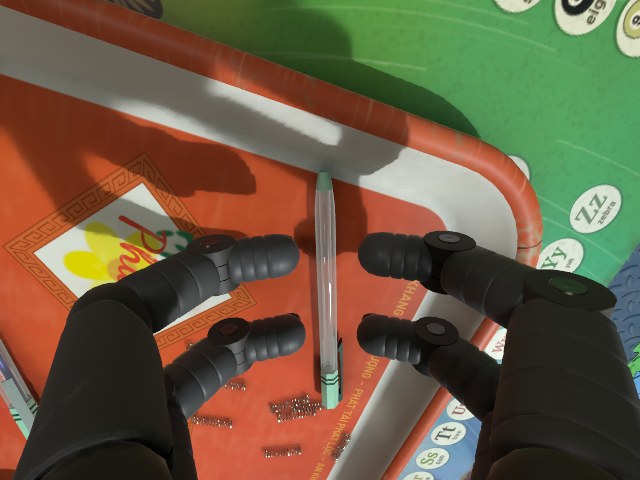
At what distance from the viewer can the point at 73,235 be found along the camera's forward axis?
0.448 feet

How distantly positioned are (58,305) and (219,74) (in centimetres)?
14.0

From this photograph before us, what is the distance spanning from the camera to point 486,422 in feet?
0.283

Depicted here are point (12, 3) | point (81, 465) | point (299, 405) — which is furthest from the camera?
point (299, 405)

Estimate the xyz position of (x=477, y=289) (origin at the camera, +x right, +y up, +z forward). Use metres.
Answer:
(0.043, -0.014, 0.084)

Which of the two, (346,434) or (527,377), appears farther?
(346,434)

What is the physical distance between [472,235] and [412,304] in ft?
0.154

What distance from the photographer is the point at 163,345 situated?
0.164m

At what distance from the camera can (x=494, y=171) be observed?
0.372 feet

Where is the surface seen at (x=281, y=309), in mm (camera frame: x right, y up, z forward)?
(-20, -36, 159)

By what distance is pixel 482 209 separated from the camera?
0.130m

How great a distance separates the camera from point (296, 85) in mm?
98

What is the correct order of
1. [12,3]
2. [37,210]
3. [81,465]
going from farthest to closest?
[37,210], [12,3], [81,465]

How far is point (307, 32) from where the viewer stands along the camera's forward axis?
0.372 feet

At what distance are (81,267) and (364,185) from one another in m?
0.136

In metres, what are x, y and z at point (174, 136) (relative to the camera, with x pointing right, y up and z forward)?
(-0.058, 0.041, 0.122)

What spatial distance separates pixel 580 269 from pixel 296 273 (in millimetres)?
151

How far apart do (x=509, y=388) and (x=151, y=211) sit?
13.9 centimetres

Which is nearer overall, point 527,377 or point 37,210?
point 527,377

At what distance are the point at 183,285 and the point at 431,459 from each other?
0.234 m

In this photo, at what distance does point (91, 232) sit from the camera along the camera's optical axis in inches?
5.38

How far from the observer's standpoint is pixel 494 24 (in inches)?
4.56
